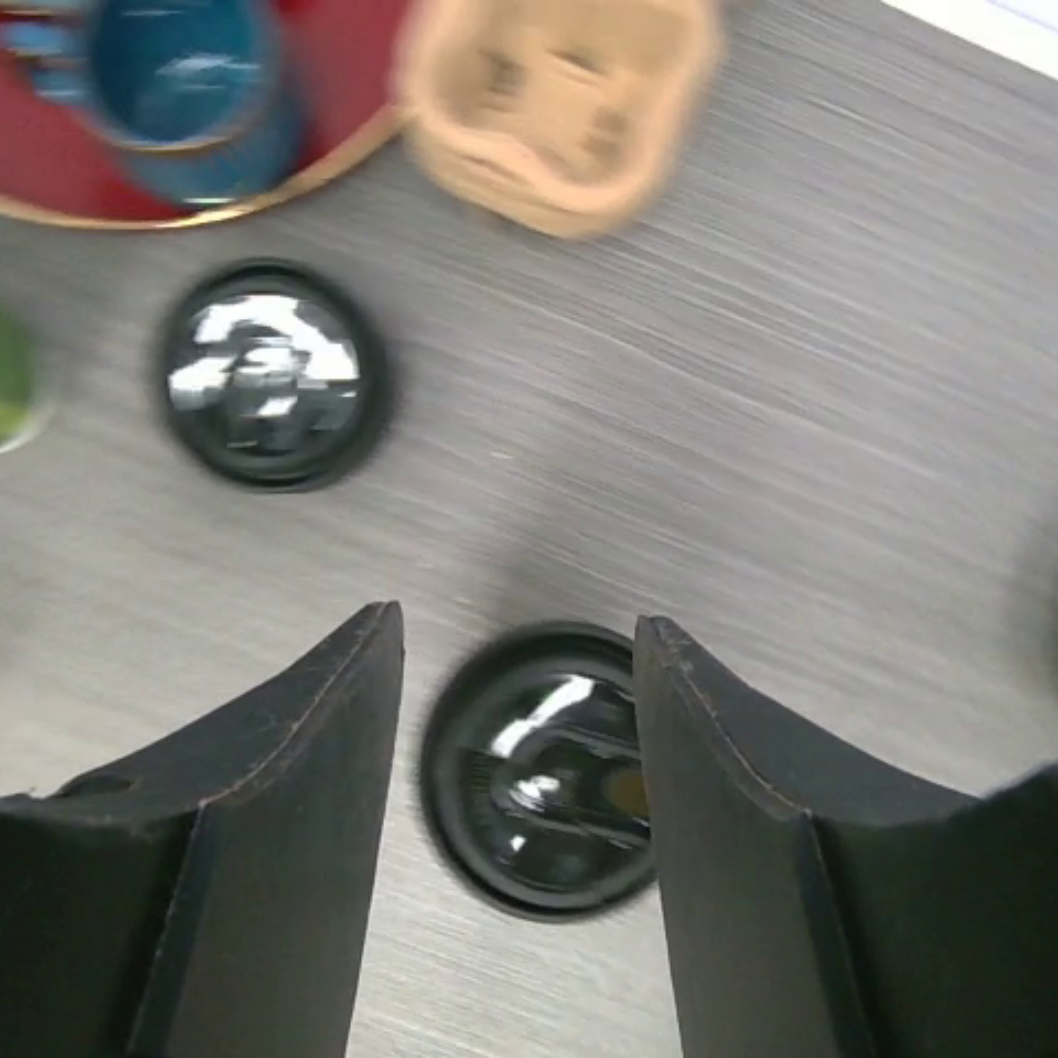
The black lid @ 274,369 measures 9 centimeters across.
